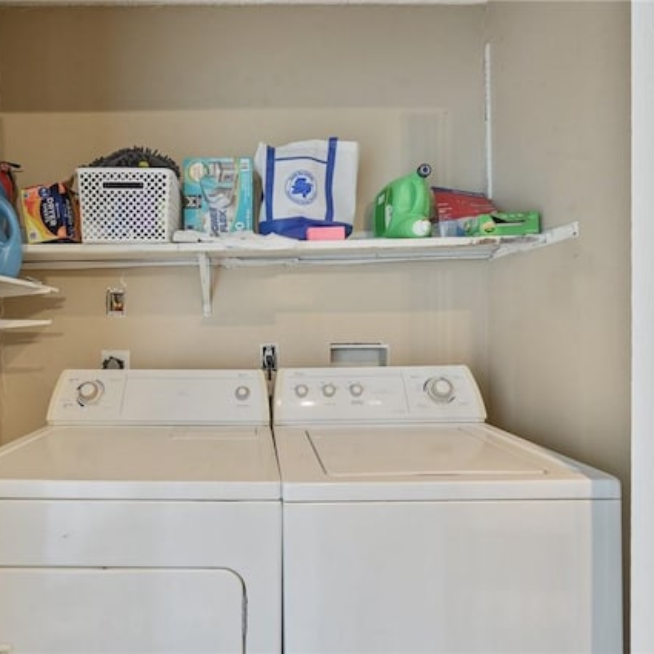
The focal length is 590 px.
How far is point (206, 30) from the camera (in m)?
1.87
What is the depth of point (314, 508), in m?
1.11
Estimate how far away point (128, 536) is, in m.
1.11
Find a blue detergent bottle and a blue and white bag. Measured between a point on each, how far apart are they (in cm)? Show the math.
Blue detergent bottle: at (6, 236), depth ≈ 154.6 cm
Blue and white bag: at (306, 185), depth ≈ 168.5 cm
Gap across the image ≈ 81.2 cm
Depth gap = 168.5 - 154.6 = 13.9 cm
Straight-line distance = √(gap across the image² + depth gap²) = √(81.2² + 13.9²) = 82.4 cm
